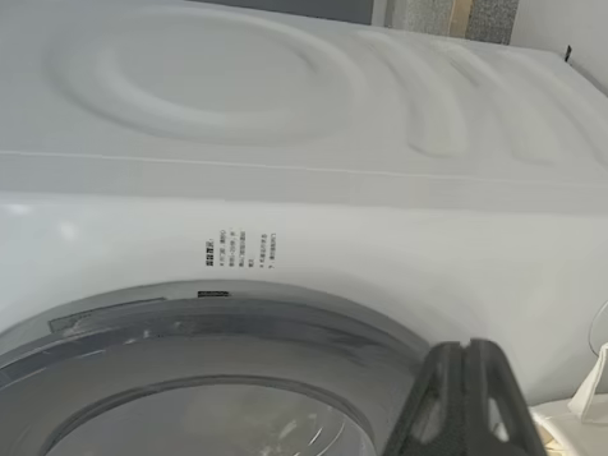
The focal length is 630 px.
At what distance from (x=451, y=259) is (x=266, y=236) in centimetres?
13.4

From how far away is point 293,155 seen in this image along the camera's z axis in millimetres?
509

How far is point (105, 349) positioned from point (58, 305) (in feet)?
0.148

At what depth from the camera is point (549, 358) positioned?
0.522 meters

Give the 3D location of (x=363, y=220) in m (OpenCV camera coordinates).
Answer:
(0.041, -0.005, 0.452)

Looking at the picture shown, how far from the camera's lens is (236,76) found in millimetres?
614

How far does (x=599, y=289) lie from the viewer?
482 mm

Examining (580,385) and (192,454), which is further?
(192,454)

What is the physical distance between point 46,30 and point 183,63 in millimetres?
126

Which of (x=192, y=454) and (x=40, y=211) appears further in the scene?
(x=192, y=454)

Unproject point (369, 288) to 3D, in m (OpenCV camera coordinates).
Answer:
(0.048, 0.045, 0.478)

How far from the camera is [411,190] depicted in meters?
0.472

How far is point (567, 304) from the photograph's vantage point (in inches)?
19.28

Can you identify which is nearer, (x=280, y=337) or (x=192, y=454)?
(x=280, y=337)

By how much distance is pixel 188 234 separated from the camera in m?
0.455

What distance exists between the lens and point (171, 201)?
1.485 ft

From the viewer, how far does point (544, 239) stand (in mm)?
459

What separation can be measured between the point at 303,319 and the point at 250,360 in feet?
0.170

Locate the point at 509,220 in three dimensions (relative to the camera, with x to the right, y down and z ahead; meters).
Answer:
(0.150, -0.007, 0.454)

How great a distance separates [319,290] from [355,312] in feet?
0.110

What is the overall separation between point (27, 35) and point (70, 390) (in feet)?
1.073
